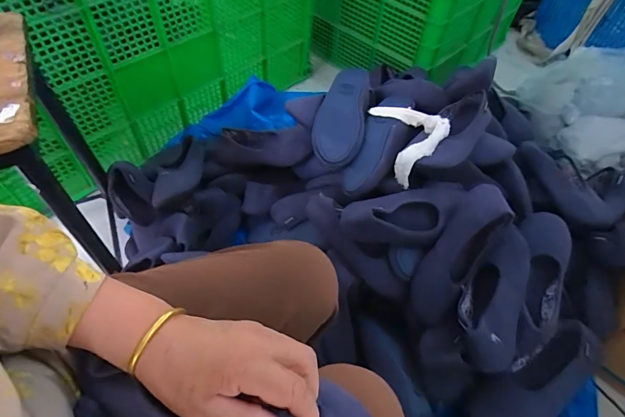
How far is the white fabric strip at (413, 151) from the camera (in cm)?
75.3
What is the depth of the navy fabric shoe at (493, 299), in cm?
63.9
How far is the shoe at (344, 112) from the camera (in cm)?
79.9
